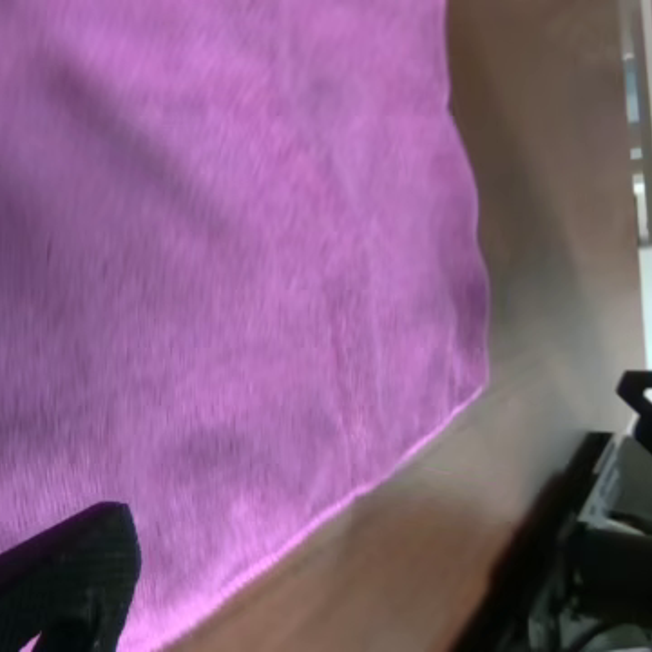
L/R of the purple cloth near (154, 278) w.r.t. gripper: left
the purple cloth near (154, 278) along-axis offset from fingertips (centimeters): 8.3
